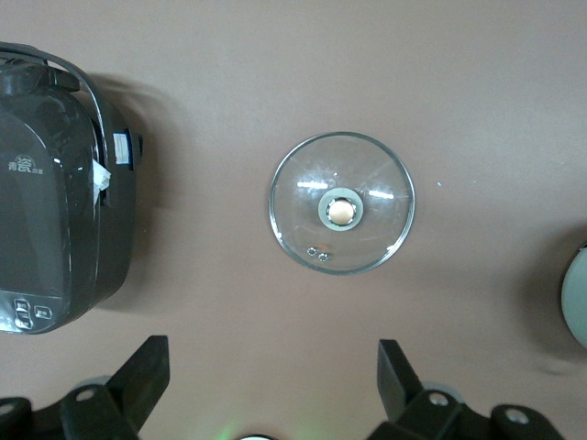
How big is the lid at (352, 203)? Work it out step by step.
Physical size ≈ 24.1 cm
Edge pixels: (269, 203), (414, 203)
Size in pixels = 414 - 269 = 145 px
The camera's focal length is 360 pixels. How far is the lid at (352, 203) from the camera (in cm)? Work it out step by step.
Depth = focal length × physical size / size in pixels = 360 × 24.1 / 145 = 59.8 cm
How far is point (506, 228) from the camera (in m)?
0.582
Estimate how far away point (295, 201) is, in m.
0.602
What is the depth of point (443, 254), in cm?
59.9
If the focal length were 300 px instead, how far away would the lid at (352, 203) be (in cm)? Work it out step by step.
Depth = focal length × physical size / size in pixels = 300 × 24.1 / 145 = 49.9 cm
